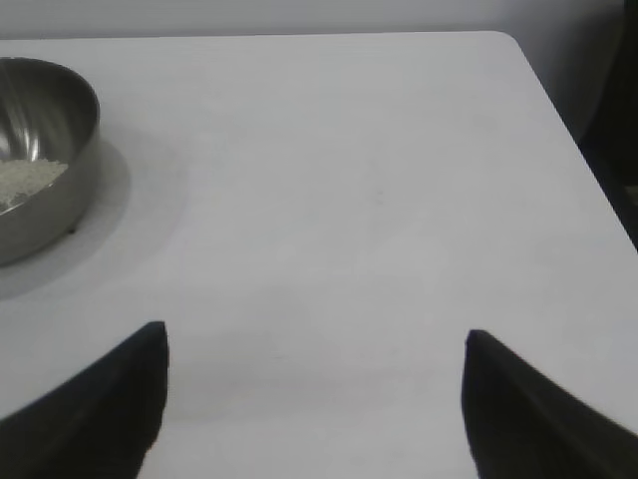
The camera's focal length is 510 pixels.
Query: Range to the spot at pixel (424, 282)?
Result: about 0.411m
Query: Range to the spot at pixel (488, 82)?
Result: about 0.600m
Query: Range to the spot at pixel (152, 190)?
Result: about 0.483m
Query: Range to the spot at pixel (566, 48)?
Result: about 0.732m
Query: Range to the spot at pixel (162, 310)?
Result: about 0.395m
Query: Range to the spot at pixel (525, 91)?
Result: about 0.587m
